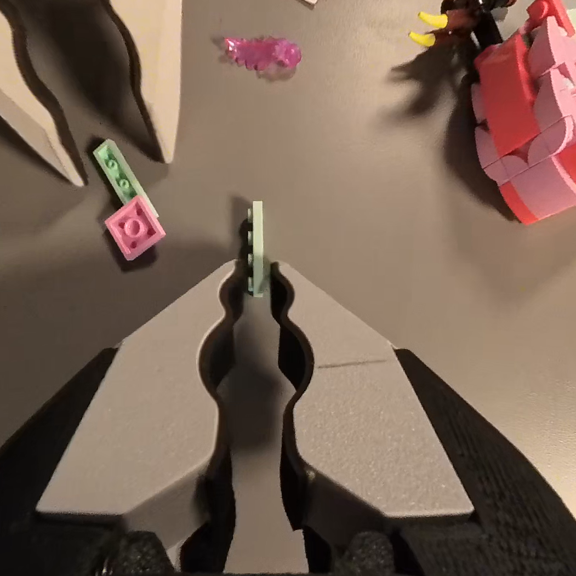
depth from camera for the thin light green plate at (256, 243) ~149 mm
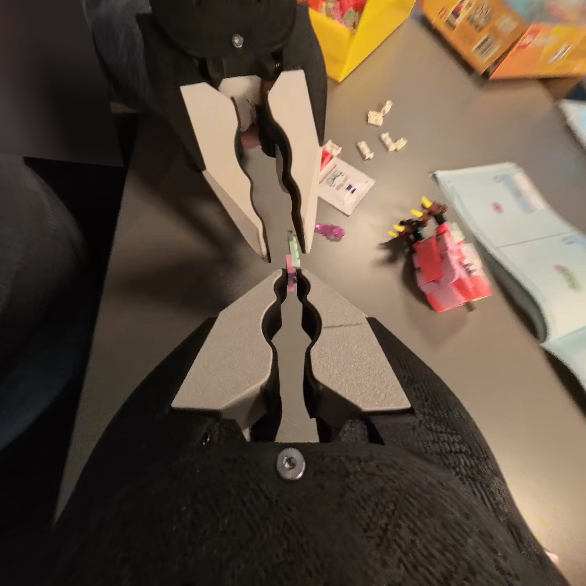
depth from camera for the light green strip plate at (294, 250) ~152 mm
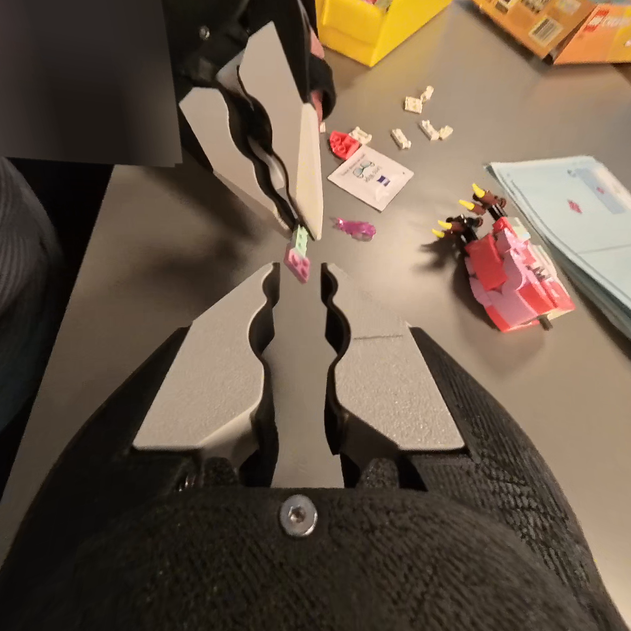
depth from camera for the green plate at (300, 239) ~158 mm
